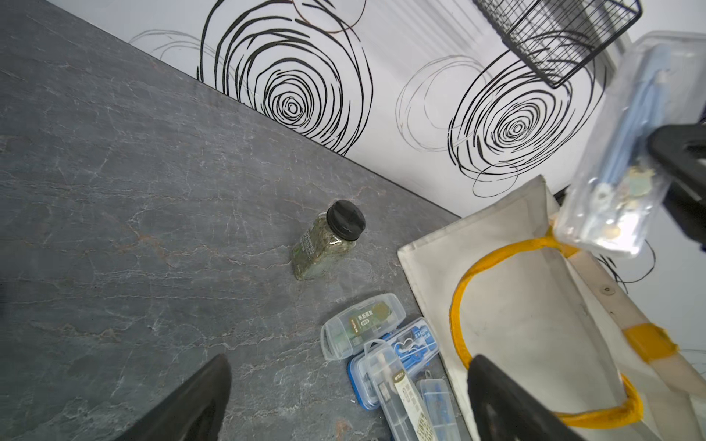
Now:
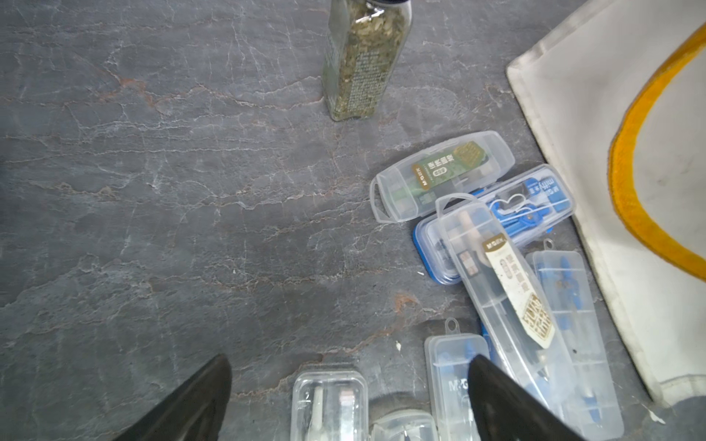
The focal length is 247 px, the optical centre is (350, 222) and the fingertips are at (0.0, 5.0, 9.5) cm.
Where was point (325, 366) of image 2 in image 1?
out of view
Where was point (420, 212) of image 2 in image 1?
[353, 352]
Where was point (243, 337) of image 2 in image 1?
out of view
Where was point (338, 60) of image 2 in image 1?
[312, 253]
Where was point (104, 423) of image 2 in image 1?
out of view
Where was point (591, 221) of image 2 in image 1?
[449, 356]
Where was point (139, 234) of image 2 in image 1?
[132, 375]
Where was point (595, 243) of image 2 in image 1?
[452, 372]
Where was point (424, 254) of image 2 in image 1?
[356, 384]
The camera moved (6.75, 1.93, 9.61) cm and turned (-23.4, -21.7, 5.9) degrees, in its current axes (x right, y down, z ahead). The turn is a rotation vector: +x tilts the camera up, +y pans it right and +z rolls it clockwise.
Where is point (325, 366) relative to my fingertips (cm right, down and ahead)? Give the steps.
Same point in image 1: out of view, so can't triangulate
Depth by eye ≈ 16.3 cm
Right of the camera ≈ -1.7 cm
Down from the camera ≈ 8.9 cm
From the fingertips = (right, down, depth) - fingertips = (-1.7, 8.9, 16.3) - (0.0, 5.0, 9.5) = (-1.7, 3.9, 6.8) cm
Is that point where the fingertips would close? no
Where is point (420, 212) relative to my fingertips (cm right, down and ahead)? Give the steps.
Same point in image 1: (353, 352)
Lens distortion: small
With the camera's turn undone = (353, 352) rotated by (23.4, 21.7, -5.9) degrees = (455, 240)
Shift in x = 455 - 420 = 35 px
Pixels from centre = 455 - 350 = 105 px
Depth = (focal length · move right - pixels from centre · move ahead) / shift = (247 · 6.75 - 105 · 9.61) / 35 = (1667.25 - 1009.05) / 35 = 658.2 / 35 = 18.8 cm
Right of the camera = (x - centre x) · depth / focal length = (420 - 350) · 18.8 / 247 = 5.3 cm
Down from the camera = (y - centre y) · depth / focal length = (212 - 222) · 18.8 / 247 = -0.8 cm
From the fingertips = (right, down, depth) - fingertips = (5.3, -0.8, 18.8) - (0.0, 5.0, 9.5) = (5.3, -5.8, 9.3) cm
Is that point where the fingertips would close? no
